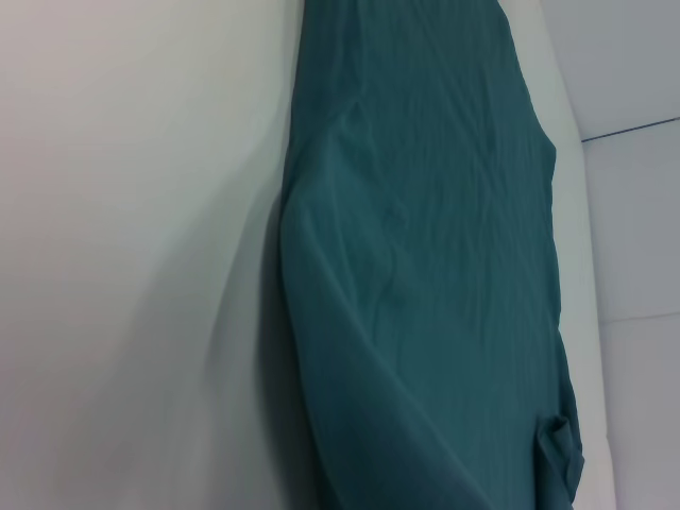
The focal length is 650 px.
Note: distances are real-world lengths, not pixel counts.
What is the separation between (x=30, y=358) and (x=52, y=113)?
0.192 feet

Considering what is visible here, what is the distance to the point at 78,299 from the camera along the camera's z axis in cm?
15.4

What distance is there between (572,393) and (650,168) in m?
0.654

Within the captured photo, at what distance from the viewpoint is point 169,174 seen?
0.621 feet

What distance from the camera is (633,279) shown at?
1.047 m

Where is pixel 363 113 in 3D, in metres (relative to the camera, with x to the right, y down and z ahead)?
(0.014, -0.067, 0.296)

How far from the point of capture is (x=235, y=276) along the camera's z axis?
8.22 inches

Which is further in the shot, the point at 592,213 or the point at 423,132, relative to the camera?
the point at 592,213

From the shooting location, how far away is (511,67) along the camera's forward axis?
68.7 cm

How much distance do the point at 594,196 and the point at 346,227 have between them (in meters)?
1.013

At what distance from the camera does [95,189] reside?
0.164 m

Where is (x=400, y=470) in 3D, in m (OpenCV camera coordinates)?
(0.023, 0.074, 0.227)

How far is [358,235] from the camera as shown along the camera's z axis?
0.281 meters

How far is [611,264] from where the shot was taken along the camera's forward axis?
3.553ft

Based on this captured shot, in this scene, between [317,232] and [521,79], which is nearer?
[317,232]

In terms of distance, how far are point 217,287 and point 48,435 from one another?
0.070 m

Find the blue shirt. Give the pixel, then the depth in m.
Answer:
(436,266), 0.381 m

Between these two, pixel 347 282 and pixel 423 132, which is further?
pixel 423 132

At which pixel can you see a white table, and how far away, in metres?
(128,213), 0.172 metres
